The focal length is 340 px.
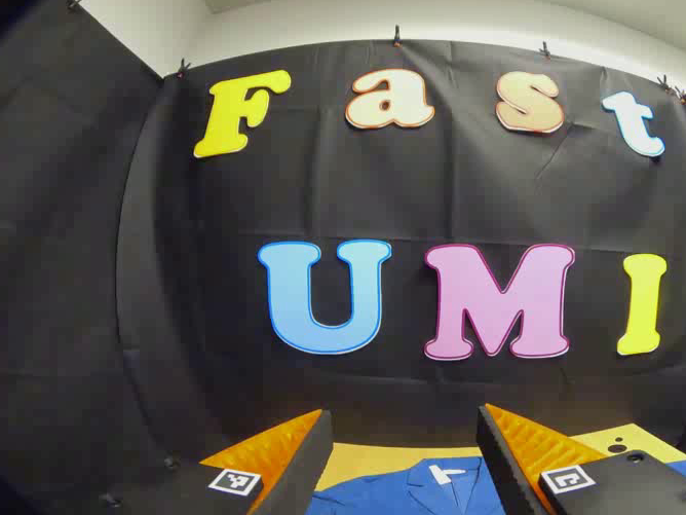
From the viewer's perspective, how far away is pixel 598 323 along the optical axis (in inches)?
23.64

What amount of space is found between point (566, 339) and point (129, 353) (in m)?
1.14

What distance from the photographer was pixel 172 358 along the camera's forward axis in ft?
2.65

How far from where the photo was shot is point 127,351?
0.73m

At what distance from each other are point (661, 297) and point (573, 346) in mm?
315

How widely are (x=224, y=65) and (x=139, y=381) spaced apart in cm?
112.2

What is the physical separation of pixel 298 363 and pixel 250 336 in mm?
148

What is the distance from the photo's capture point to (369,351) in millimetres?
744

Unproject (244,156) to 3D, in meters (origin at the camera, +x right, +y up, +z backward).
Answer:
(-0.274, 0.306, -0.827)

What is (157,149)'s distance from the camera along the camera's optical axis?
87.0cm

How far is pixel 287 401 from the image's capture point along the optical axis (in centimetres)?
78.9

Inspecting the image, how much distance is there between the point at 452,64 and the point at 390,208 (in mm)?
503

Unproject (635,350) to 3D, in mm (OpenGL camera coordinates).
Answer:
(732, -266, -556)

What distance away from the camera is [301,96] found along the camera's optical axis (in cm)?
81.0

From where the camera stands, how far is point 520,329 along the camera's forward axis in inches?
26.28

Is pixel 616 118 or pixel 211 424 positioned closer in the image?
pixel 616 118

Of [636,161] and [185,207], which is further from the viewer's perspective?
[185,207]

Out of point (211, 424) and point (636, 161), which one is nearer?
point (636, 161)

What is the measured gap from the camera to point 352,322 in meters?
0.75

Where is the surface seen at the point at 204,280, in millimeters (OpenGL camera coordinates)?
(-376, -64, -832)

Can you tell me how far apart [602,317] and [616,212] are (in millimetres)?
302
